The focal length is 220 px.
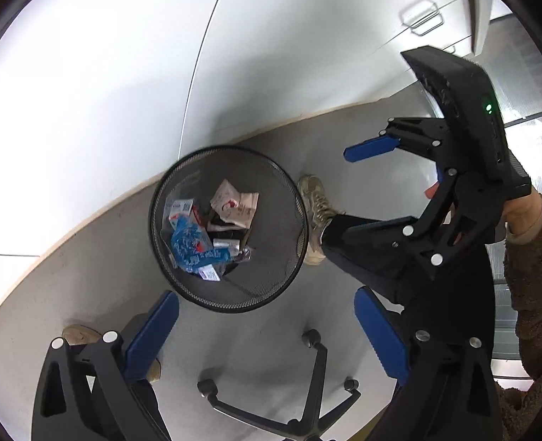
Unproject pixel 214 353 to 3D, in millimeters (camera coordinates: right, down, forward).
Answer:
(-151, 360, 495)

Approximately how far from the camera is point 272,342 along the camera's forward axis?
57.0 centimetres

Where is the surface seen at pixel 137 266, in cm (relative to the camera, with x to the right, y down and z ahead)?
(-30.8, 10.5, 42.5)

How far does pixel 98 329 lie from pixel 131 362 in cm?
52.1

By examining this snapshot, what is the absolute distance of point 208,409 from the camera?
43.8cm

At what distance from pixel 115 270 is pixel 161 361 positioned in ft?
0.864

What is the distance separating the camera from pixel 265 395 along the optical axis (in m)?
0.531

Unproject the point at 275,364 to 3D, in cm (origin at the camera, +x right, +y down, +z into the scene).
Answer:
(1.8, 44.2, 56.3)

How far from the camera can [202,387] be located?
443 millimetres

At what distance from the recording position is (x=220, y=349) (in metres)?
0.504

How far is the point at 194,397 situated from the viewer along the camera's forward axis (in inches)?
17.14

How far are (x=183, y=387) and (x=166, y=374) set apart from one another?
6.6 cm

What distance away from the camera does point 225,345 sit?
0.513m

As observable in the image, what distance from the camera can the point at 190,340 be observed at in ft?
1.551

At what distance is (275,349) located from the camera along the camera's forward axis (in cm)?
57.1

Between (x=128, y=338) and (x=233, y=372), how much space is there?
0.600 m
